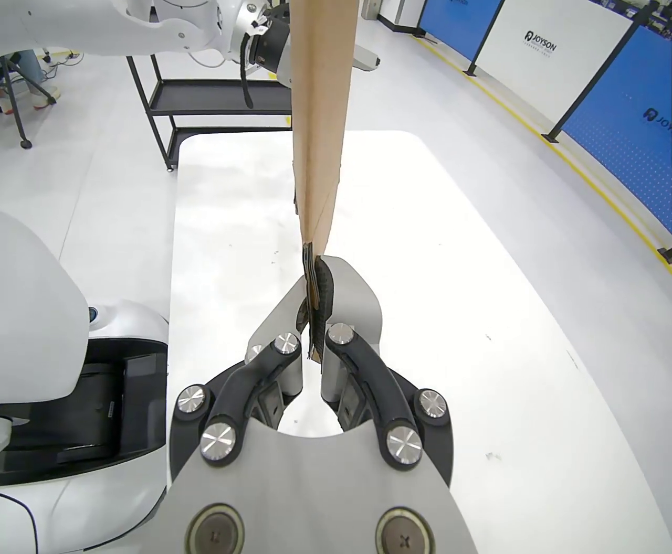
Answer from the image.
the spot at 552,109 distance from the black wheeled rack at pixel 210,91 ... 9.7 feet
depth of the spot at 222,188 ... 1.6 feet
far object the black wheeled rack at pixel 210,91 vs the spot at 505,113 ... The spot at 505,113
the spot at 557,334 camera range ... 1.3 feet
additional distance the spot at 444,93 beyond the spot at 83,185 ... 4.2 feet
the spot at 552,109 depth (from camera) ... 6.9 feet
